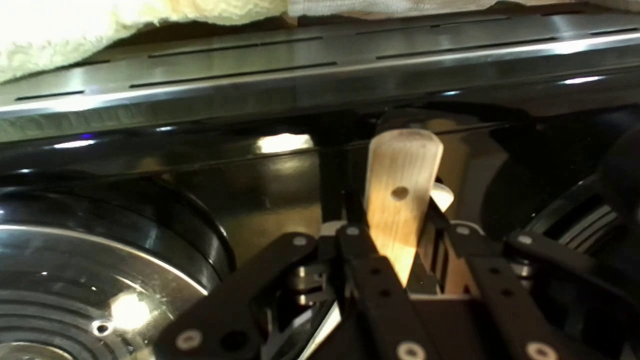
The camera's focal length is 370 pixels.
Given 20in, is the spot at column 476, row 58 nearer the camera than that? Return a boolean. True
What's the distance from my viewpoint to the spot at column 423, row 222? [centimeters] Approx. 15.8cm.
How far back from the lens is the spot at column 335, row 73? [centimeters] Approx. 21.1cm.
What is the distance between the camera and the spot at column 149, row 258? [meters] Approx. 0.183m.
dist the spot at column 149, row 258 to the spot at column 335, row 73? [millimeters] Approx. 140mm.
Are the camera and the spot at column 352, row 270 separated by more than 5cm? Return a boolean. True
